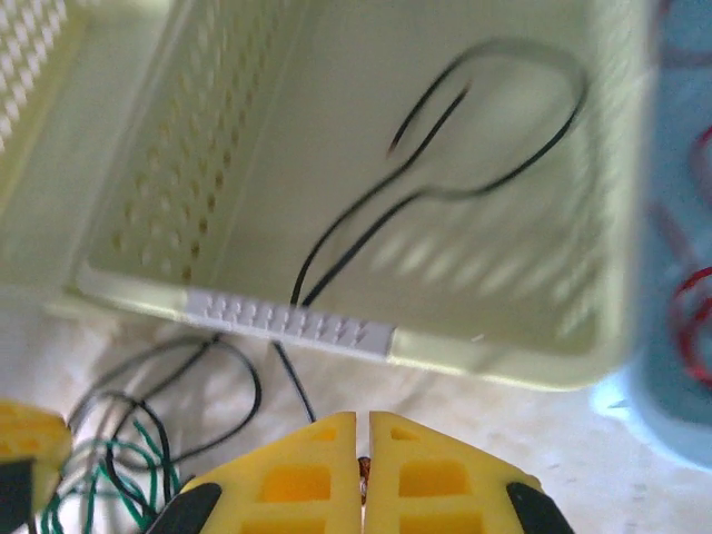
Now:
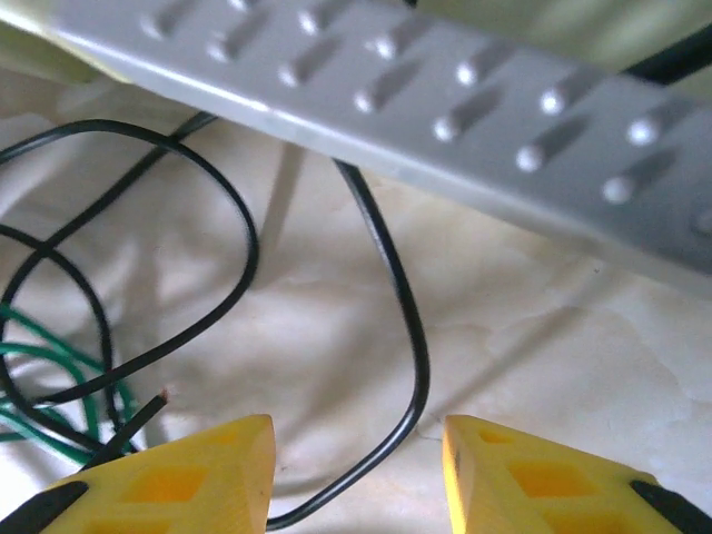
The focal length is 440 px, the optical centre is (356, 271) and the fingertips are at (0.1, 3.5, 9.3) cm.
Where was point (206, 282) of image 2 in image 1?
[231, 412]
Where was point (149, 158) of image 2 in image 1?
[199, 353]
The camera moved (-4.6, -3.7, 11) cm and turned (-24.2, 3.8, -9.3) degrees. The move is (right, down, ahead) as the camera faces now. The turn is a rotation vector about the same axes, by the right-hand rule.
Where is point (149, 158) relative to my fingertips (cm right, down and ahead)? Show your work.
Match in image 1: (199, 353)
Lens distortion: too large to triangulate
Estimated depth ≈ 12.6 cm
Right of the camera = (x − centre x) × depth ÷ focal length = (149 − 356) × 12.6 ÷ 440 = -5.9 cm
Down from the camera = (y − centre y) × depth ÷ focal length = (158 − 271) × 12.6 ÷ 440 = -3.2 cm
From the fingertips = (right, down, depth) − fingertips = (-5.9, -3.2, 12.6) − (0.1, 3.5, 9.3) = (-6.0, -6.7, 3.3) cm
Between the fingers? no
